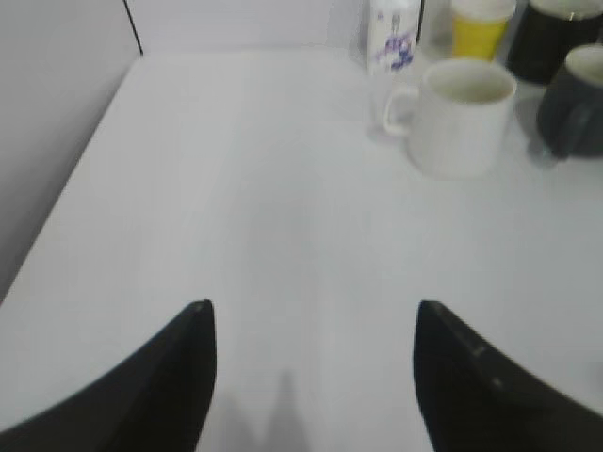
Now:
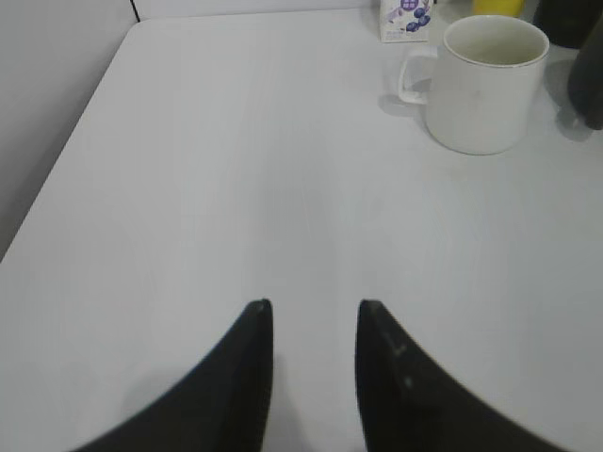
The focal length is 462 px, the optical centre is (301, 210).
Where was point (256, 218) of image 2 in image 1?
[255, 239]
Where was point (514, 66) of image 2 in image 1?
[486, 105]
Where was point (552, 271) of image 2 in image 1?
[521, 287]
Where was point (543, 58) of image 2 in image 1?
[511, 99]
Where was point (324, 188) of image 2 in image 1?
[317, 211]
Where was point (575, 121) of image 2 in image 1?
[543, 151]
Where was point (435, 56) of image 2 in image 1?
[417, 94]
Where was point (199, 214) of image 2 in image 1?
[202, 234]
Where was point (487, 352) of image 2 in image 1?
hidden
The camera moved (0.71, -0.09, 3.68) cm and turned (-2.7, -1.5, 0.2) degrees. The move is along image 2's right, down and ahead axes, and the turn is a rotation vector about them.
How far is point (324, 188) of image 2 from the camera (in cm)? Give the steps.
Same point in image 1: (317, 211)
Lens distortion: small
With the camera's turn undone = (317, 211) rotated by (2.7, 1.5, -0.2) degrees = (329, 189)
Parallax in x = 329 − 324 = 5 px, too small to triangulate
Depth by eye ≈ 39.3 cm
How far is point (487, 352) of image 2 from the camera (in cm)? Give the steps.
Same point in image 1: hidden, so can't triangulate
Depth by eye ≈ 28.9 cm
